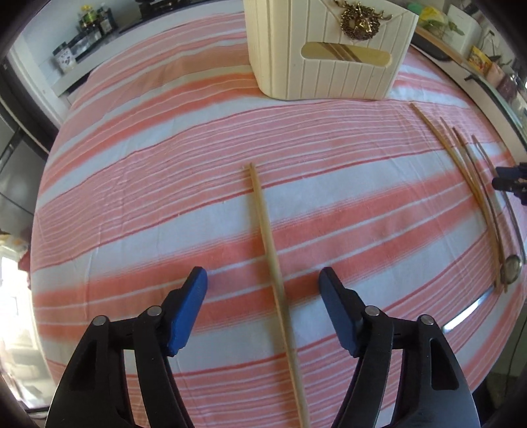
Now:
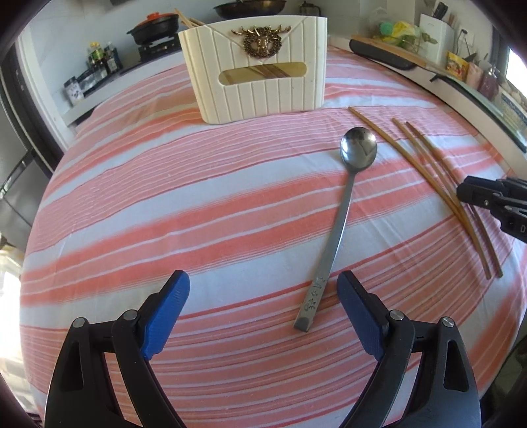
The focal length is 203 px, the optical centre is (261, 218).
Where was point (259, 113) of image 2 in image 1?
[332, 95]
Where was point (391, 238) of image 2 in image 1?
[456, 253]
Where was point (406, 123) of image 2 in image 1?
[453, 128]
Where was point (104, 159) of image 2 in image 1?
[124, 136]
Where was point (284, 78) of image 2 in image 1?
[367, 64]
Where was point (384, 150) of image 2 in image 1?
[444, 159]
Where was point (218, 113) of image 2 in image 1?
[289, 88]
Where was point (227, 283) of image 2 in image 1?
hidden
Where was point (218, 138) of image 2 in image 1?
[295, 121]
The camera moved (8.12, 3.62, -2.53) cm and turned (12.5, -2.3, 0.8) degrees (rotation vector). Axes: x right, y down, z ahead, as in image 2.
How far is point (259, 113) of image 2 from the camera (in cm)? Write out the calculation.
Same point in image 1: (332, 95)
Lens distortion: too large to triangulate
Depth ≈ 21.6 cm
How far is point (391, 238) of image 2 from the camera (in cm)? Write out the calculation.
Same point in image 1: (456, 253)
Lens distortion: too large to triangulate
Depth ≈ 12.4 cm
